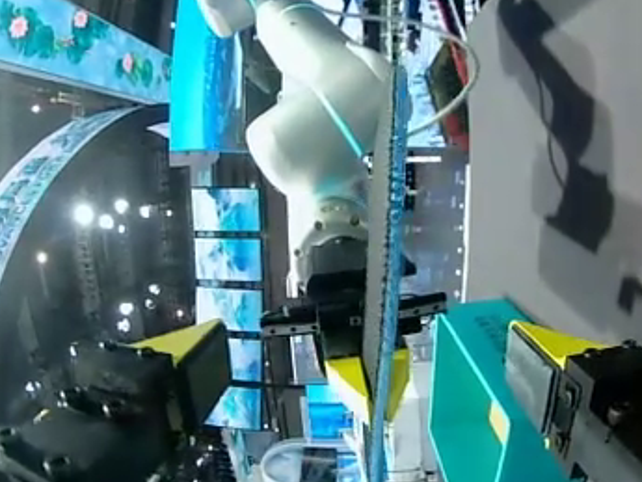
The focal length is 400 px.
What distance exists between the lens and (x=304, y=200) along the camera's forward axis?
1.332ft

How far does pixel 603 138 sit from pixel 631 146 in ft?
0.175

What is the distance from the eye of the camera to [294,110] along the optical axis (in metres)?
0.388

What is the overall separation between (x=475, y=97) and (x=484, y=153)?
0.146 meters

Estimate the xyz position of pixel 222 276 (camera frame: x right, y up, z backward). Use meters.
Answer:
(-1.731, -0.640, -6.753)

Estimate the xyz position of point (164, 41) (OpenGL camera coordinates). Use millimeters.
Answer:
(-2624, 3020, -5363)

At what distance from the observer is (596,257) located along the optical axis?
0.390 meters

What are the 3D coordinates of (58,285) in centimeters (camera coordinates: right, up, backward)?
(-346.2, -69.9, -431.7)

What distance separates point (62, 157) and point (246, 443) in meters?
5.786

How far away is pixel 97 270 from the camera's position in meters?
5.017

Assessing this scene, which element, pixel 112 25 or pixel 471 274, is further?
pixel 112 25

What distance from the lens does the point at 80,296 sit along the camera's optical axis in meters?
4.718

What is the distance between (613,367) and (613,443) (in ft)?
0.053

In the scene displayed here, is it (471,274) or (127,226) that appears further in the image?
(127,226)

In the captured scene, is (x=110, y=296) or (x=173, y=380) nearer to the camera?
(x=173, y=380)

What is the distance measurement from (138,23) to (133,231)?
10.336ft

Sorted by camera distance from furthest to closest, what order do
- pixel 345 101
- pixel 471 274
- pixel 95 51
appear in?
pixel 95 51 → pixel 471 274 → pixel 345 101

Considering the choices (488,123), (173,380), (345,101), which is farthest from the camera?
(488,123)

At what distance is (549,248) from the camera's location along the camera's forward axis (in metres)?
0.514

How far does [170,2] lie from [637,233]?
266.35 inches

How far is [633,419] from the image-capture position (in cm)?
4.9

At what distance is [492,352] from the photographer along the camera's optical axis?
19.44 inches

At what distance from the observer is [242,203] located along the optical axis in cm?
653.0
